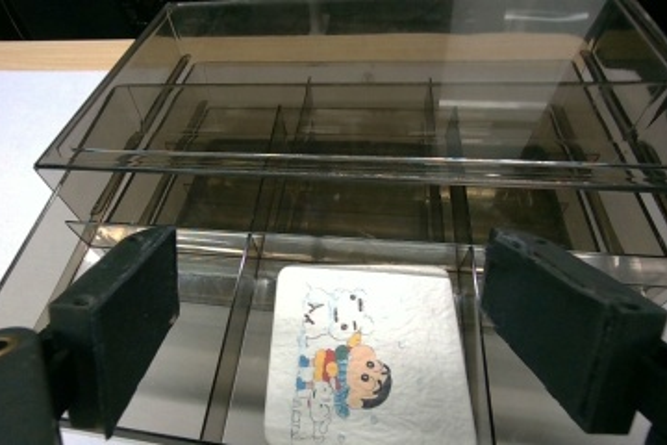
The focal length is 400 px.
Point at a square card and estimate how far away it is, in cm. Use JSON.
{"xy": [367, 373], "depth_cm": 11.7}
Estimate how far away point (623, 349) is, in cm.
6.4
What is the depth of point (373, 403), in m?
0.112
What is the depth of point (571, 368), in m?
0.071
